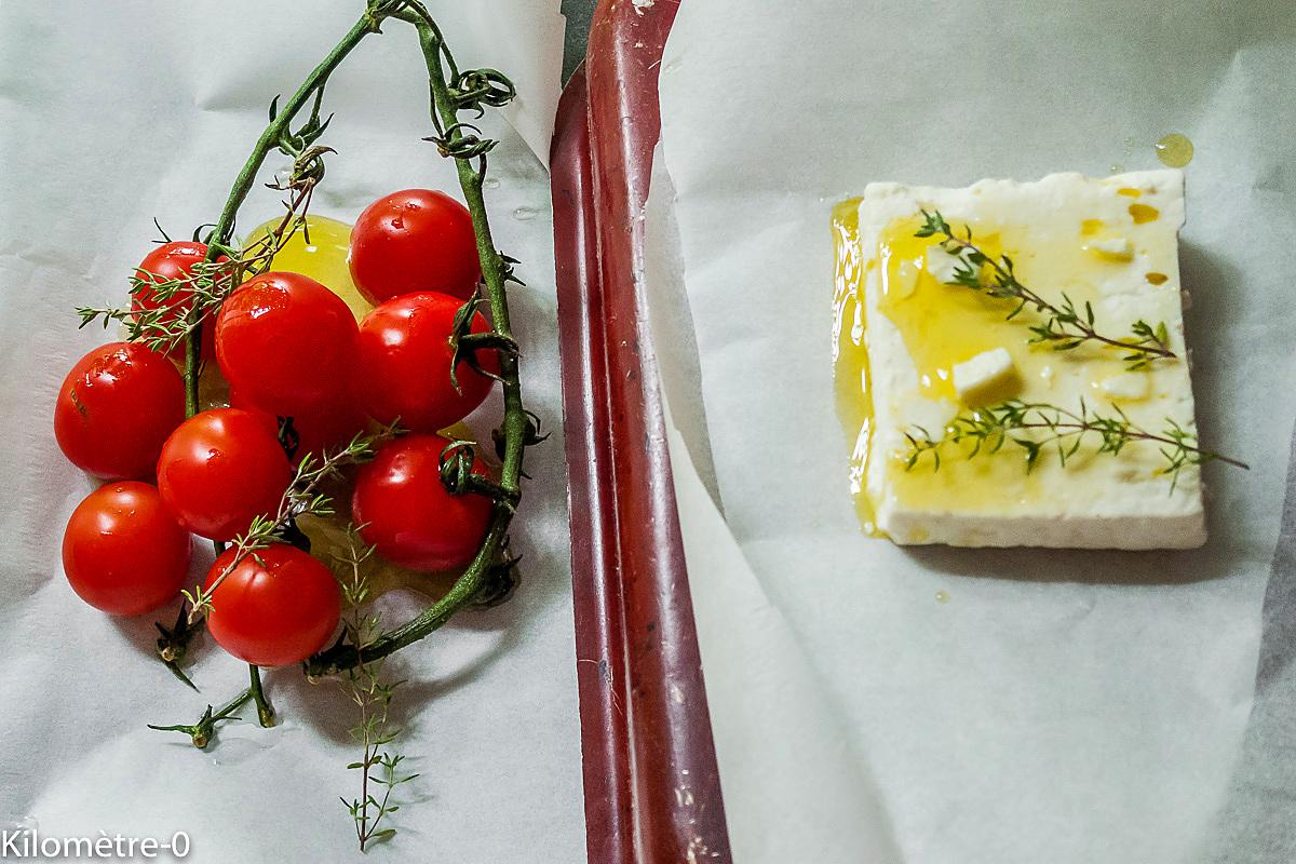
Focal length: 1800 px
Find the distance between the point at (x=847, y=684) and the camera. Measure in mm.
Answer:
380
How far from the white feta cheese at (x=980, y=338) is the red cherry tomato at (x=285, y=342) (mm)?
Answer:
153
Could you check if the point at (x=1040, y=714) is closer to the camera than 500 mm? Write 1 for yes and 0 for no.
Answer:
1
